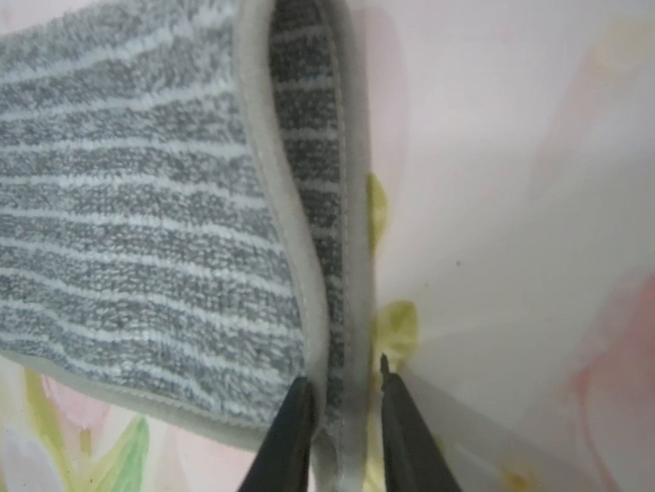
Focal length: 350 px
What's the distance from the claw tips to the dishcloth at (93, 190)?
Approx. 4.0 inches.
